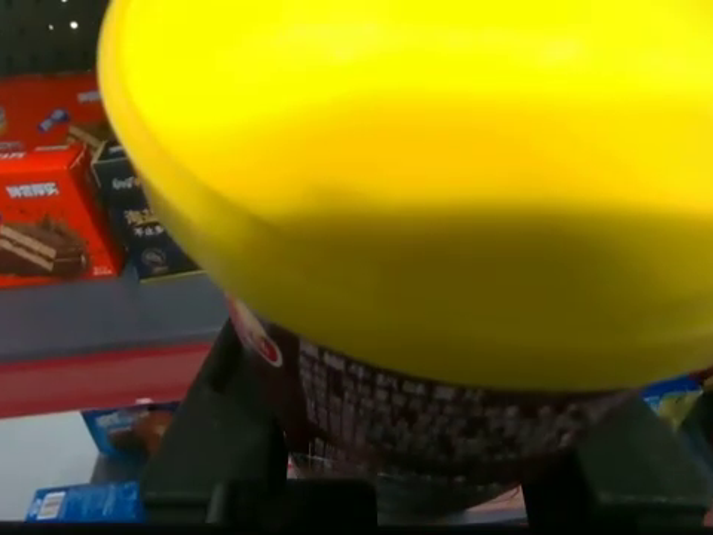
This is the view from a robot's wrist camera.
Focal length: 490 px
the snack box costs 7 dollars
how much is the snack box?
7 dollars

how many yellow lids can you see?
just one

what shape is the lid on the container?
it's round.

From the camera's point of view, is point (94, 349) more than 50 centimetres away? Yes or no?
no

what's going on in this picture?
a gripper is holding a container with a big yellow top up close, with packaged snacks on shelves behind it.

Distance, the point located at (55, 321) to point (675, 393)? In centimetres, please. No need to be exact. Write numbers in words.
sixty-eight centimetres

